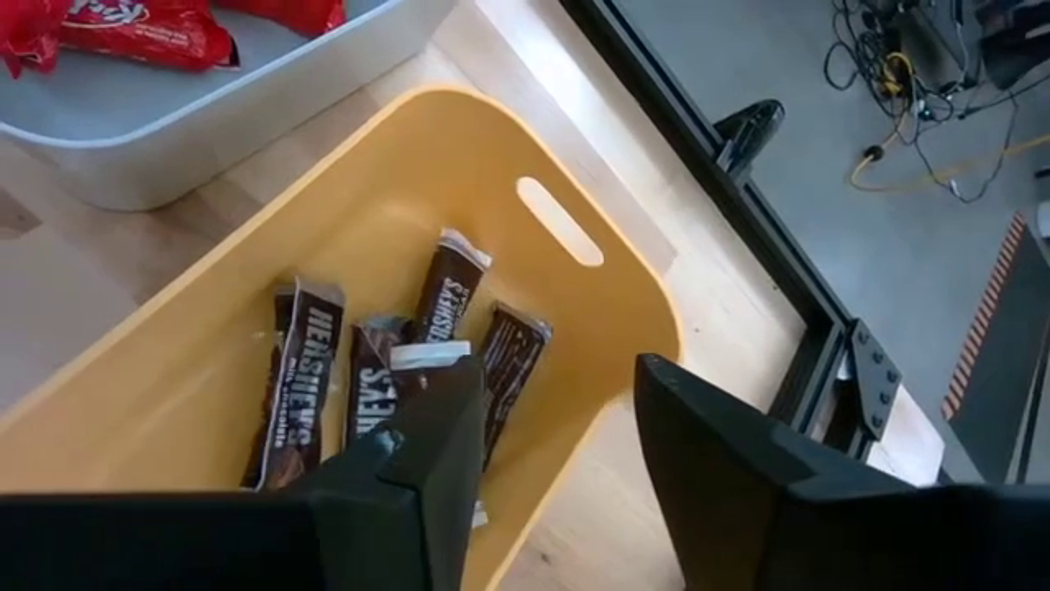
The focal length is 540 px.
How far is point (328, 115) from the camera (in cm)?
23.9
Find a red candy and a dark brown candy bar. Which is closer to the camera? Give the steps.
Red candy: pixel (158, 32), depth ~ 19.4 cm
Dark brown candy bar: pixel (461, 263), depth ~ 24.1 cm
Depths: 19.4 < 24.1
Closer: red candy
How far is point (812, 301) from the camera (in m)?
0.365
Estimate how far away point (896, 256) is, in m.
2.128
